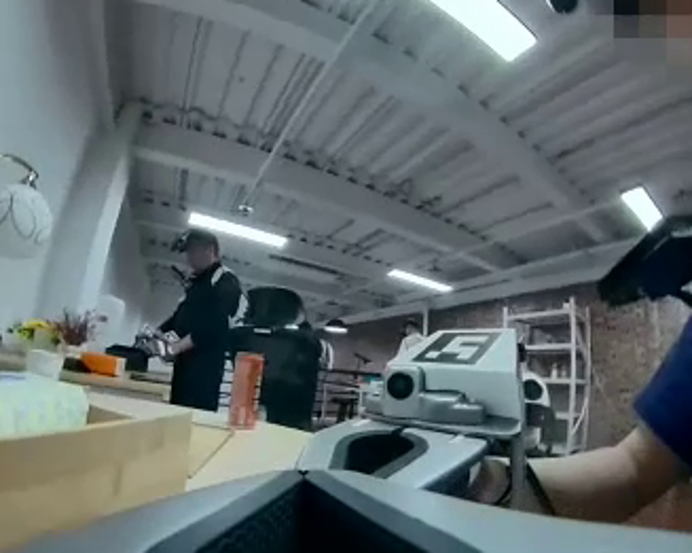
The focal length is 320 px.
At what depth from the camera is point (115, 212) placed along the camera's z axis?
2253mm

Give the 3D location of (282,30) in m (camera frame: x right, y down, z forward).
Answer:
(-0.306, -1.403, 1.596)

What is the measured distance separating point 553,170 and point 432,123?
4.018 ft

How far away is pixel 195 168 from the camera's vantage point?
2.749m

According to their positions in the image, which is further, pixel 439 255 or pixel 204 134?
pixel 439 255

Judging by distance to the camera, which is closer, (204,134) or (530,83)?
(530,83)

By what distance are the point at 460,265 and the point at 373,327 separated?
5.058ft

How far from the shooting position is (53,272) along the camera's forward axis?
169.0cm

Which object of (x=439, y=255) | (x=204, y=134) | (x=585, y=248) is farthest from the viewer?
(x=439, y=255)

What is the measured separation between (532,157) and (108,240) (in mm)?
3601

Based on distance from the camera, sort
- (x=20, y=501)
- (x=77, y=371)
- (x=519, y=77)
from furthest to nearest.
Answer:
(x=519, y=77), (x=77, y=371), (x=20, y=501)

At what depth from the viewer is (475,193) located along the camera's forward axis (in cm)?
345.9

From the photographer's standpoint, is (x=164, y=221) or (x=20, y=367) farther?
(x=164, y=221)

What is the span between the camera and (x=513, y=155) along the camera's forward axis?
2429 mm

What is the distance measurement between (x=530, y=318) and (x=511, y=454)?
4378mm

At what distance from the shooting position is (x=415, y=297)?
4.846 metres

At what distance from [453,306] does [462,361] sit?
4.844m

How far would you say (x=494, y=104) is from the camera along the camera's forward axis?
232.3cm

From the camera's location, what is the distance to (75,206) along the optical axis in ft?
6.139

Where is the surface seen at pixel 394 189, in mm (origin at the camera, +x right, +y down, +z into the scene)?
(541, -956, 3548)

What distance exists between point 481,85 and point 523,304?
3127 mm

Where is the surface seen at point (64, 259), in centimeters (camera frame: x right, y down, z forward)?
(-196.1, -18.8, 175.1)

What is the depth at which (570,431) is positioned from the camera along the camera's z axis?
300.9cm
